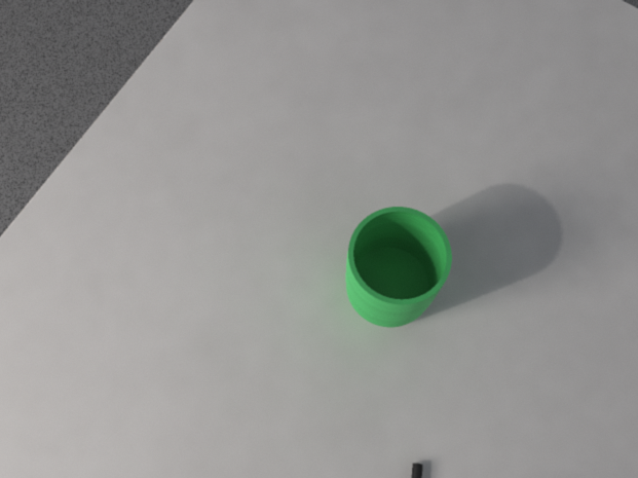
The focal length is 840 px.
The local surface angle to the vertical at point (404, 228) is 2 deg.
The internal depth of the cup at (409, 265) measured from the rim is 2.4 inches.
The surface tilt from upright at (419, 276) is 89 deg.
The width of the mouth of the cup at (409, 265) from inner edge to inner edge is 2.3 inches.
